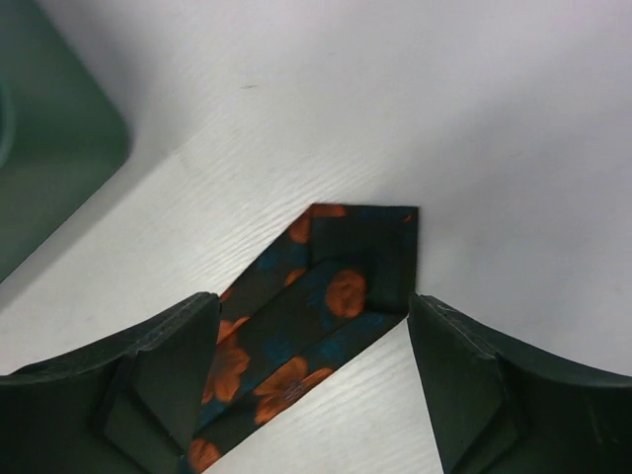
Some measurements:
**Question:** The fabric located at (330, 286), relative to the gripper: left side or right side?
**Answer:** right

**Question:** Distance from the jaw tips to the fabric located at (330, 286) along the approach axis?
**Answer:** around 0.029 meters

